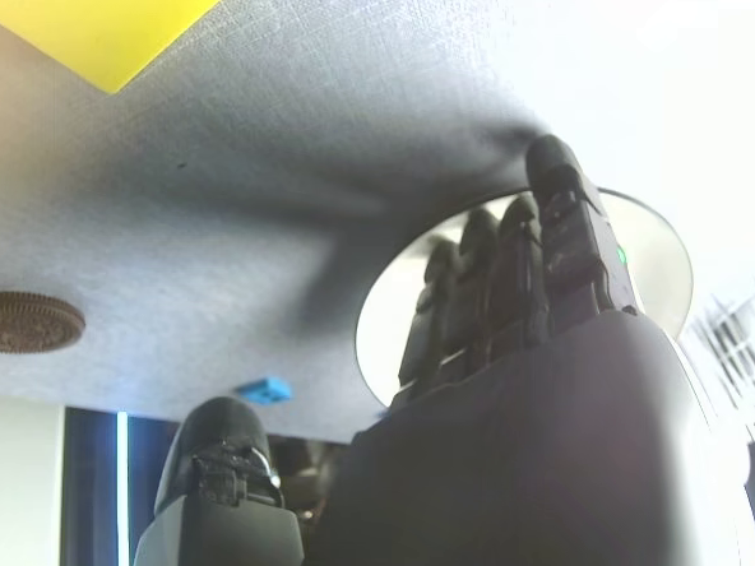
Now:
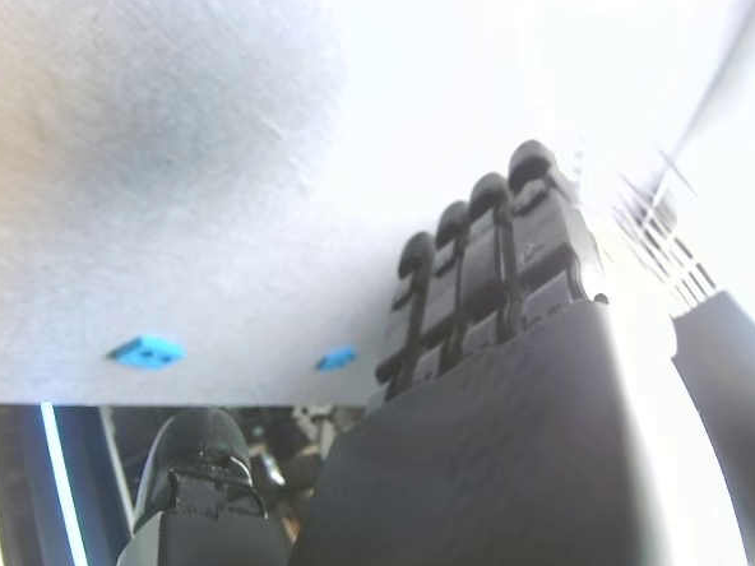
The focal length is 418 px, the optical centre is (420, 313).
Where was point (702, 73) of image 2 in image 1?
out of view
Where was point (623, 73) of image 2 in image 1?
out of view
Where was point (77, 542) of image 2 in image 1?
[128, 539]
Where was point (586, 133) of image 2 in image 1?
[718, 289]
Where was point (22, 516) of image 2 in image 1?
[91, 504]
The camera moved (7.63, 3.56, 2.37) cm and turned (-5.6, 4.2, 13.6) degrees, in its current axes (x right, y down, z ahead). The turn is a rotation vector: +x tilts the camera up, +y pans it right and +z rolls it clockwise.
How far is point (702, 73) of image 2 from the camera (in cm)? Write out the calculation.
Match in image 1: out of view, so can't triangulate
Estimated depth ~ 35.2 cm
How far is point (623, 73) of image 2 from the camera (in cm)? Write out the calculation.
Match in image 1: out of view, so can't triangulate
Estimated depth ~ 30.2 cm
